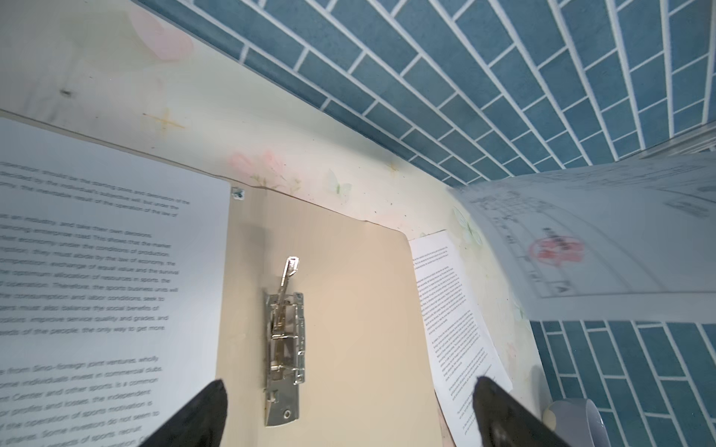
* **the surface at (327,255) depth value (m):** 0.296
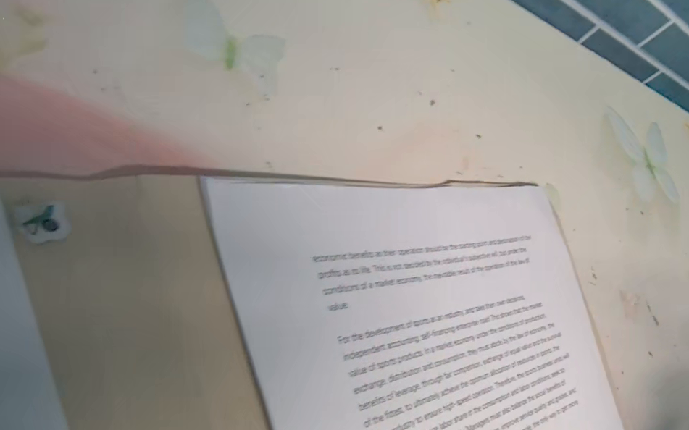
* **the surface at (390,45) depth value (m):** 0.294
